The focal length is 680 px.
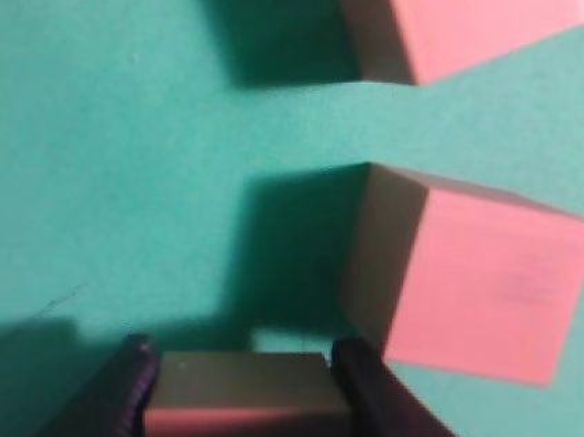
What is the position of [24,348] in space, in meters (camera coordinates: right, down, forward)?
(-0.053, 0.026, 0.133)

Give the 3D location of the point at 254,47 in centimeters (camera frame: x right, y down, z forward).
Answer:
(-0.7, -3.2, 12.7)

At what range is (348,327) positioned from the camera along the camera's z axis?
144mm

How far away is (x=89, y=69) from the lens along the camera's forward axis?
0.122 m

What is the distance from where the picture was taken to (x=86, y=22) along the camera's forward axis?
0.394 ft

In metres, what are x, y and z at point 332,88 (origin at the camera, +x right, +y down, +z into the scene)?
(0.008, -0.025, 0.131)

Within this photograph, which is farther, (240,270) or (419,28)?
(240,270)

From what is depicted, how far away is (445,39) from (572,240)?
3.9 cm

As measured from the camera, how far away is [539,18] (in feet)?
0.344

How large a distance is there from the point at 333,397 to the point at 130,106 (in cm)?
6.4

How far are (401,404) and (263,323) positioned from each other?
0.050 m

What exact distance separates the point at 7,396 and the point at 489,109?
11.2 centimetres

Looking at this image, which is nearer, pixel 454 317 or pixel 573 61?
pixel 454 317

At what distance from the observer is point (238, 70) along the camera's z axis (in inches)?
5.01

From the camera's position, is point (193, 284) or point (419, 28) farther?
point (193, 284)

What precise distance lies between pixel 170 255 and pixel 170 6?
1.89 inches

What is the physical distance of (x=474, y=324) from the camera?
11.4 cm

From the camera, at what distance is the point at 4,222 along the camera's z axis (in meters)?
0.126

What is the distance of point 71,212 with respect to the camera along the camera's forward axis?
12.8 cm

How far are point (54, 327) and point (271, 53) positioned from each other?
0.069m

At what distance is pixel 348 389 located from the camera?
0.106 metres
